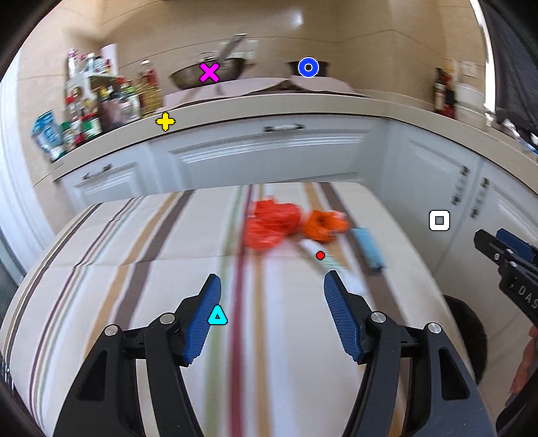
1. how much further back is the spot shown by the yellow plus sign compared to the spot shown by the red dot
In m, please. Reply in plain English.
Close to 0.221 m.
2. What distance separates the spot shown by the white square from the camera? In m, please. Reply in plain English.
The depth is 0.496 m.
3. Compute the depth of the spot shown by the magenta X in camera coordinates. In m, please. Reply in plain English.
Depth: 0.545 m.
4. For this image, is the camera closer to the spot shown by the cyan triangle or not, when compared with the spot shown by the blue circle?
yes
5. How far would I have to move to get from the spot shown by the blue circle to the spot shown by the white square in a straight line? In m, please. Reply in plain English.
approx 0.763 m
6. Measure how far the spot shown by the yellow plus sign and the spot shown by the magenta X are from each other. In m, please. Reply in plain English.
Best guess: 0.279 m.
